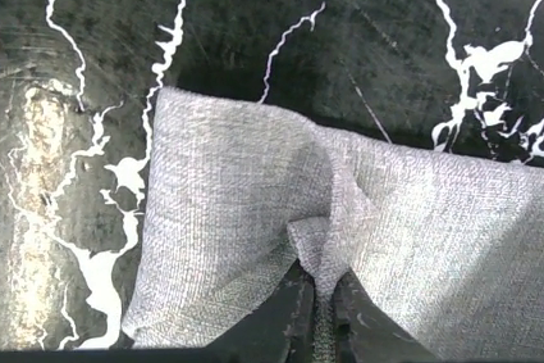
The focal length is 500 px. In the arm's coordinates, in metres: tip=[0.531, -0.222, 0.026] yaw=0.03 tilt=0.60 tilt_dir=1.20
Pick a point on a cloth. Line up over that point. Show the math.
Cloth: pixel (498, 261)
Spot straight below the gripper: (319, 260)
Gap right in the image: about 0.057 m
Gap up in the image: about -0.002 m
Image right, in the arm's axes = (cos(yaw), sin(yaw)) = (cos(0.03), sin(0.03)) = (1.000, 0.030)
Image up, in the arm's axes = (-sin(yaw), cos(yaw)) = (-0.030, 1.000)
Move = gap right * image right + gap up * image up = 0.057 * (1.000, 0.030) + (-0.002) * (-0.030, 1.000) = (0.057, 0.000) m
Goal = tip + move = (0.531, -0.222) + (0.057, 0.000) = (0.588, -0.222) m
Distance to move = sqrt(0.057^2 + 0.000^2) = 0.057 m
Lined up before the move (within 0.02 m)? 0.057 >= 0.02, so no
